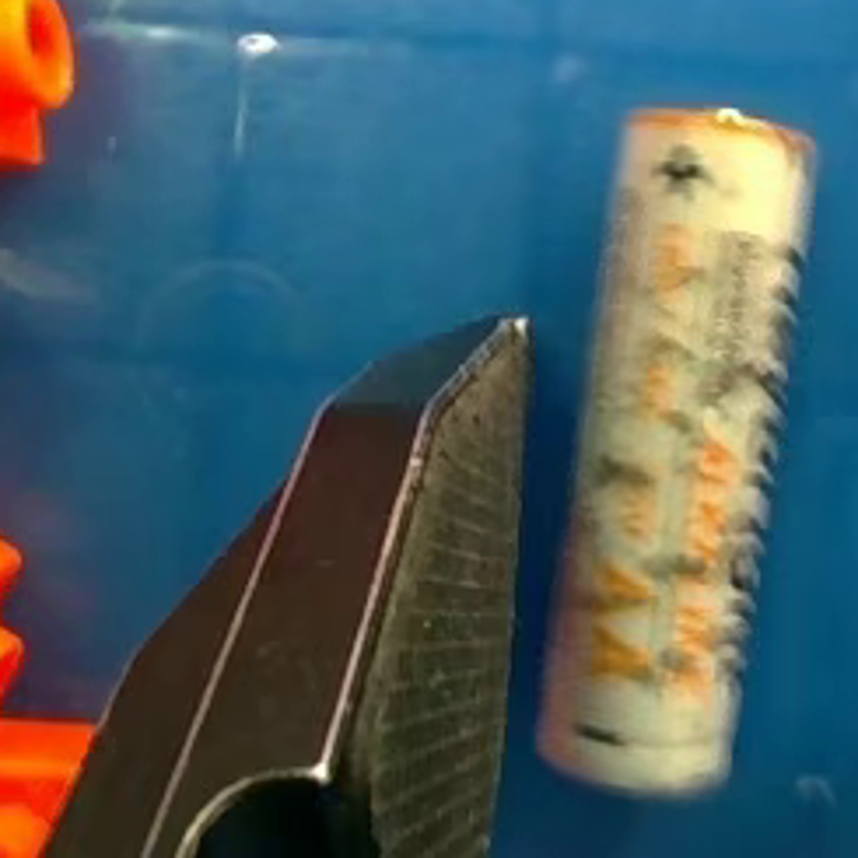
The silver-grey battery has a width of 14 mm.
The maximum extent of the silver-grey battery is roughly 51 mm.
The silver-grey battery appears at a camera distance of 102 mm.
